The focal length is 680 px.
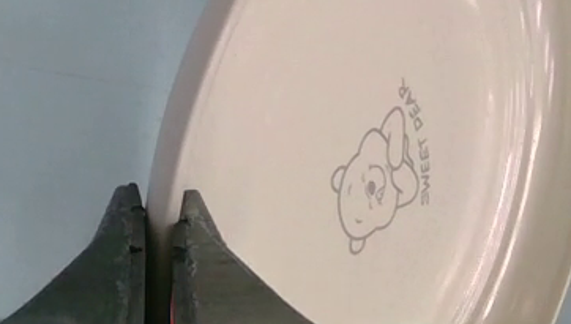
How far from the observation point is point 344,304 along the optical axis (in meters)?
0.203

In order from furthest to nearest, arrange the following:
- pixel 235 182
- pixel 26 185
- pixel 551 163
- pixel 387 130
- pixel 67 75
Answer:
pixel 67 75
pixel 26 185
pixel 551 163
pixel 387 130
pixel 235 182

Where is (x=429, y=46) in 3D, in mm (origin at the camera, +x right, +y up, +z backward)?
(42, 35, -210)

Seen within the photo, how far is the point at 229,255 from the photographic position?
104 millimetres

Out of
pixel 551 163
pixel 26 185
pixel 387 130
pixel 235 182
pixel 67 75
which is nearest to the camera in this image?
pixel 235 182

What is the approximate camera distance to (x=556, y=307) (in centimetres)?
26.2

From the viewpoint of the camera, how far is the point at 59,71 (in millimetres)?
378

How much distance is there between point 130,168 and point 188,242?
29.6 cm

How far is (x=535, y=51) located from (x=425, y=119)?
0.181ft

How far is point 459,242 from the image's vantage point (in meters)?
0.246

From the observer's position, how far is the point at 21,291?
0.347 m

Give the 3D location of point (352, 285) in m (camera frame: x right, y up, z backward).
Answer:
(0.018, -0.035, -0.204)

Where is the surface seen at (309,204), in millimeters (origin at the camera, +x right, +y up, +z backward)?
(6, -11, -184)

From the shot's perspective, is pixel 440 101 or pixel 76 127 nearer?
pixel 440 101

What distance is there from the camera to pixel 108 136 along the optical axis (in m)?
0.389

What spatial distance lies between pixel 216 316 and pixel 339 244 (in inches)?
4.65

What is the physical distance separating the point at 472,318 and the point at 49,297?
0.641 feet

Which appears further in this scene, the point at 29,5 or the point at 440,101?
the point at 29,5

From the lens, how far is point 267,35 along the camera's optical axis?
0.161 meters

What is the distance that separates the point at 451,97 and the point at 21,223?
23.8 cm

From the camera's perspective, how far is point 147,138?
1.322ft

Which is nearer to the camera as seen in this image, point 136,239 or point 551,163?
point 136,239
